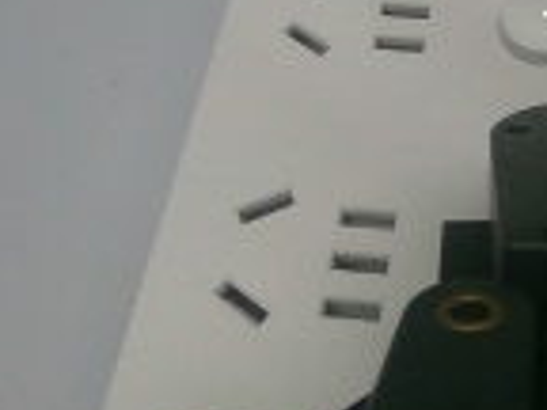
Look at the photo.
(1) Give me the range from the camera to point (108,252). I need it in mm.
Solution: 154 millimeters
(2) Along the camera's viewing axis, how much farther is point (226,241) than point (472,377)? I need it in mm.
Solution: 56 millimeters
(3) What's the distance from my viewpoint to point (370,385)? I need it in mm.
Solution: 103 millimeters
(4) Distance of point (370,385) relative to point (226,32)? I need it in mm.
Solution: 61 millimeters
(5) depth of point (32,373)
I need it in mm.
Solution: 148 millimeters
